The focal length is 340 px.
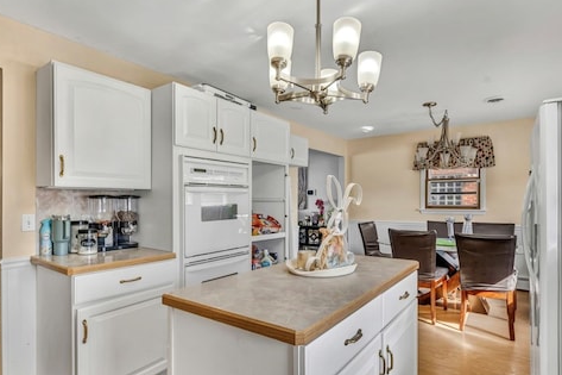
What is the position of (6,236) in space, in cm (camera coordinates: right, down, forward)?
(-167, 30, 218)

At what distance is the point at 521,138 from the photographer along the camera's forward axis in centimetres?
436

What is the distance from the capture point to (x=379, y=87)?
3.33 metres

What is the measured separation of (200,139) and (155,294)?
1148mm

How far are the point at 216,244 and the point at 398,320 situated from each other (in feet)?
5.12

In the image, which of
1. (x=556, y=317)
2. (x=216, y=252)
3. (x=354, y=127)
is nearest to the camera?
(x=556, y=317)

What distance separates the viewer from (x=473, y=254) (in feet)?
9.46

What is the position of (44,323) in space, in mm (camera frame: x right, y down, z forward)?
(-1446, 838, 2150)

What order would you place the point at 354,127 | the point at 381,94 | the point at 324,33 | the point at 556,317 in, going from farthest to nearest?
the point at 354,127
the point at 381,94
the point at 324,33
the point at 556,317

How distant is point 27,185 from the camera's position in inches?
89.8

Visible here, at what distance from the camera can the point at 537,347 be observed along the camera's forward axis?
171 cm

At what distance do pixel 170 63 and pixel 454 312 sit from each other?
3687 millimetres

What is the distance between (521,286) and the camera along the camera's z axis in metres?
4.40

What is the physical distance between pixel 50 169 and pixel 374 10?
2.17 m

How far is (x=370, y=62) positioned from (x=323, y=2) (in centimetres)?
52

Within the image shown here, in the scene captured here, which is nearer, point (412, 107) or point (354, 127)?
point (412, 107)

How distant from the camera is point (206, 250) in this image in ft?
8.63

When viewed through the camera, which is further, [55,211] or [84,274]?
[55,211]

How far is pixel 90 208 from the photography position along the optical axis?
260 centimetres

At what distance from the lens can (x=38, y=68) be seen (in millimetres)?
2352

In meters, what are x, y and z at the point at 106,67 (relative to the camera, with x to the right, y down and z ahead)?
(-1.31, -0.90, 2.69)

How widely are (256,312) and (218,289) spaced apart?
0.32 meters

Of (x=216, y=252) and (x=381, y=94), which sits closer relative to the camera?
(x=216, y=252)
